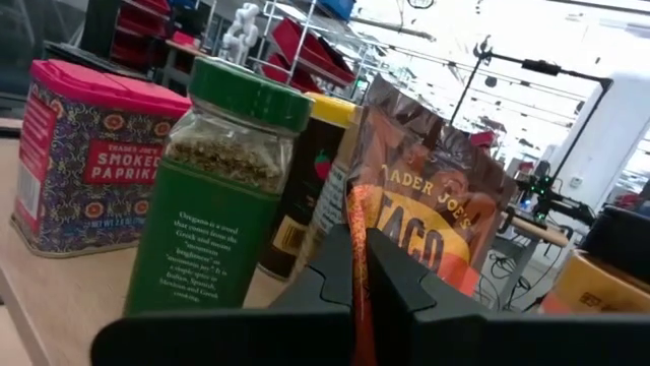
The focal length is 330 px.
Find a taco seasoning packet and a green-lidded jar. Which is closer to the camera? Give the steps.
Taco seasoning packet: pixel (430, 189), depth: about 13.0 cm
Green-lidded jar: pixel (224, 166), depth: about 10.7 cm
Comparison: 10.7 < 13.0
Answer: green-lidded jar
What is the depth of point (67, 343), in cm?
11.6
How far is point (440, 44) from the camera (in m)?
4.43
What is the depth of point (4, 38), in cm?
237.9
